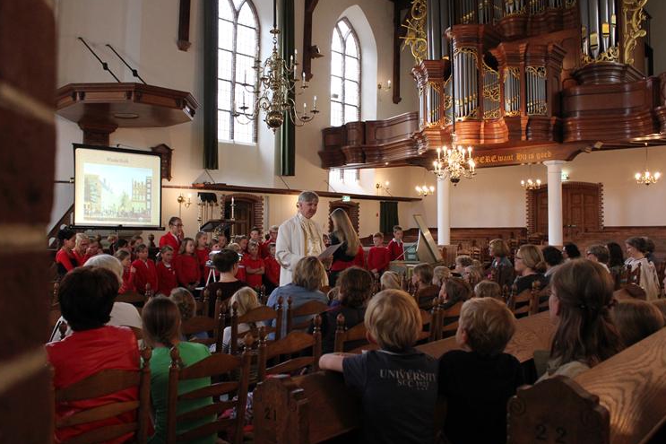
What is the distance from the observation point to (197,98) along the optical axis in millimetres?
13969

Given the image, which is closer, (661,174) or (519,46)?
(519,46)

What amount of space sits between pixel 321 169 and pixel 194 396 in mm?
15158

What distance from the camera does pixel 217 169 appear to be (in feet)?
47.9

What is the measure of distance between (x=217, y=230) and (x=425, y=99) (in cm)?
657

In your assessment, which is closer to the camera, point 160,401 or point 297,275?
point 160,401

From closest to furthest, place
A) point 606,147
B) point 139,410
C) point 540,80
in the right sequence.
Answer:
point 139,410 → point 540,80 → point 606,147

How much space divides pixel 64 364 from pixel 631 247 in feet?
21.3

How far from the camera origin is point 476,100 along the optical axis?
12.6m

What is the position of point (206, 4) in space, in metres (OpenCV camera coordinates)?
(-3.28, -5.65, 13.97)

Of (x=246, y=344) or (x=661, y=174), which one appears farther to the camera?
(x=661, y=174)

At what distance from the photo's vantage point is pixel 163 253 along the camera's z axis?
737 cm

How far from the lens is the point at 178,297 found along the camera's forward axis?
12.0ft

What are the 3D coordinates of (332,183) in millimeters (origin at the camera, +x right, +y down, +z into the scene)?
(-31, -1281, 17918)

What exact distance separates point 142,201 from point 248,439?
9230 millimetres

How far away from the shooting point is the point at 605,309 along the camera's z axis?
2.29 metres

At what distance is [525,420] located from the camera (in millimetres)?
1379

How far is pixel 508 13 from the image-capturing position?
48.0 feet

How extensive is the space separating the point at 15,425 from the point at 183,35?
14.3 meters

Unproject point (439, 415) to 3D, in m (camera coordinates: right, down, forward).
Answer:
(0.41, 0.75, 2.08)

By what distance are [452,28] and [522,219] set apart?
8.30m

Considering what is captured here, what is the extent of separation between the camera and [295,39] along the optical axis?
1615 centimetres

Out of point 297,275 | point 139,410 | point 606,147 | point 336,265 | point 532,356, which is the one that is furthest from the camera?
point 606,147
